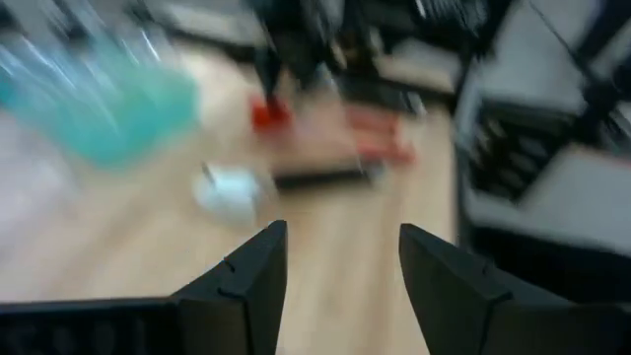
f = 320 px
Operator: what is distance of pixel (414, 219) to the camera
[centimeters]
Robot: 42.3
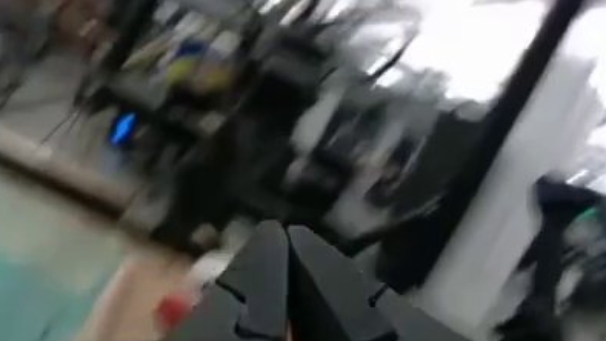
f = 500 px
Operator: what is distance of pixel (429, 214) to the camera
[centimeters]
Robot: 77.0
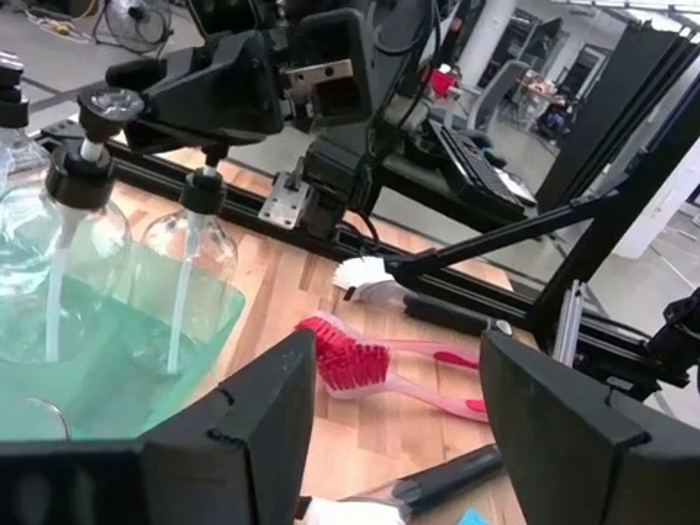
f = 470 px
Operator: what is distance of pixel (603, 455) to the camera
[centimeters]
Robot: 6.0
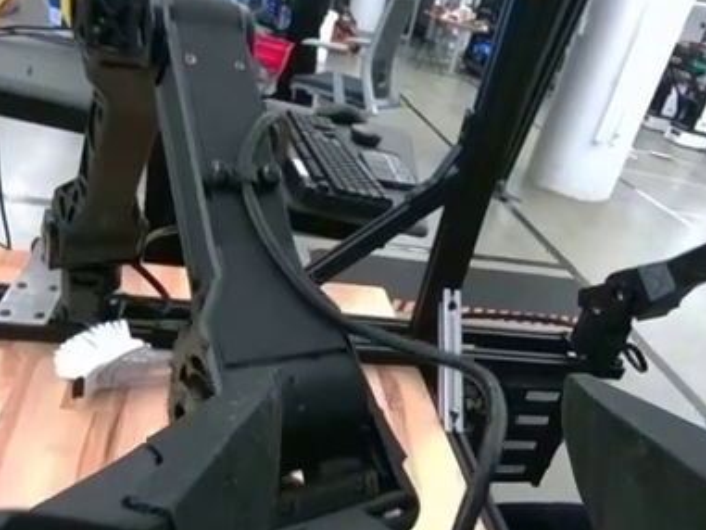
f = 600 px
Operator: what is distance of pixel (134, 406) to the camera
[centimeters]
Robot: 54.4
